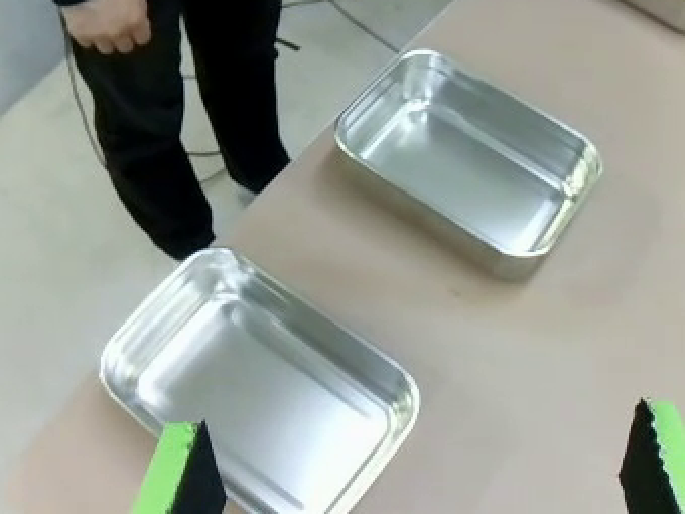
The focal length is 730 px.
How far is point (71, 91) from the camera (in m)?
1.76
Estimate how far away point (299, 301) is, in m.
0.47
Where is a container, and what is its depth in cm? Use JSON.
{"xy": [454, 152], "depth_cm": 60.0}
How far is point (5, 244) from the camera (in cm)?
154.8
